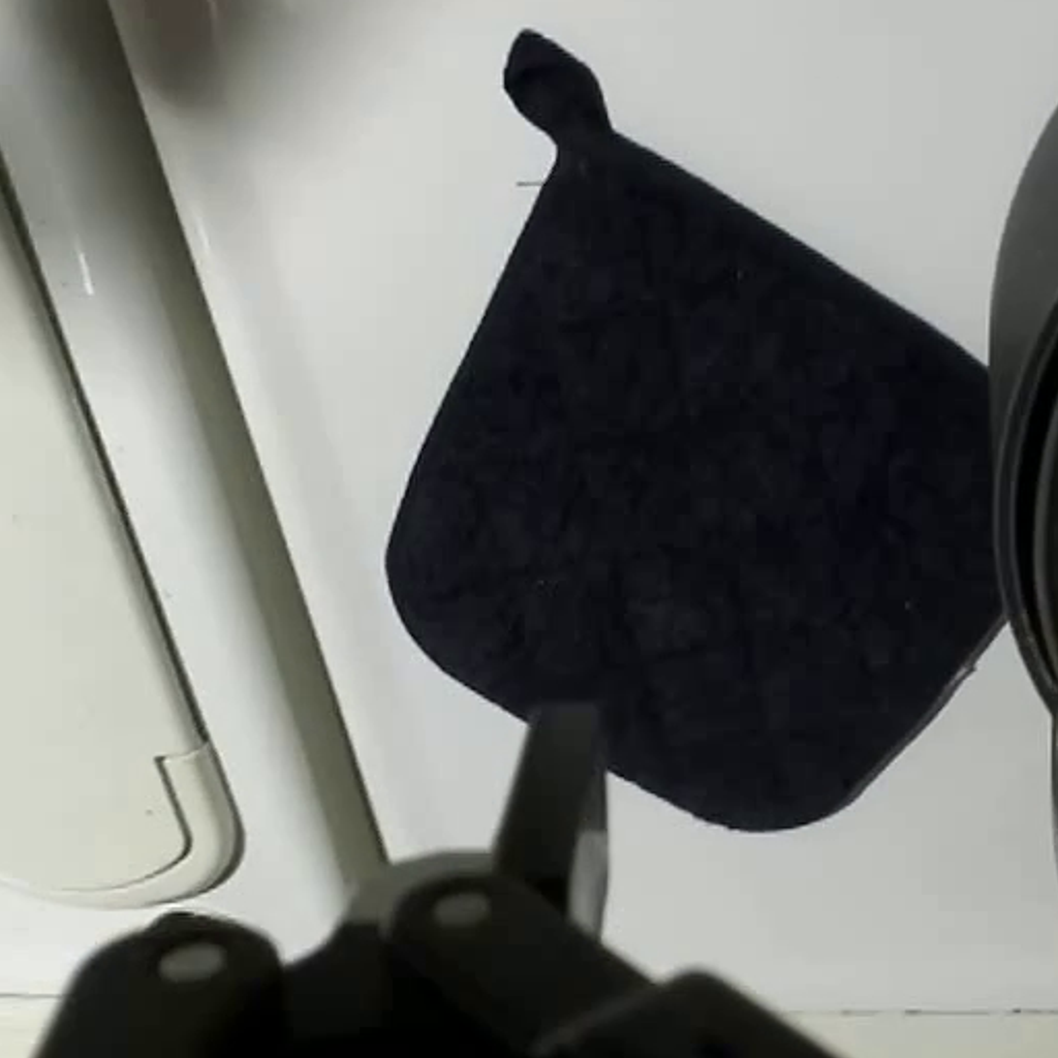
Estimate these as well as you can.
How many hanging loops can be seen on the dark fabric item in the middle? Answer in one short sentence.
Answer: There is one hanging loop on it.
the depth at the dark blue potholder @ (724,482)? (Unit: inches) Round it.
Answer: 16
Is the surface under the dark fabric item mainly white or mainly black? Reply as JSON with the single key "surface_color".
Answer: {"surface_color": "white"}
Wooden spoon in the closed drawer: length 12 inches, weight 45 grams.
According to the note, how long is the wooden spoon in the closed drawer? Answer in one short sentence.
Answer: The wooden spoon is 12 inches long.
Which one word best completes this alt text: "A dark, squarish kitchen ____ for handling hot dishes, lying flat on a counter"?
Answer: Potholder
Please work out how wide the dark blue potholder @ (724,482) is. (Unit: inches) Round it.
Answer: 6
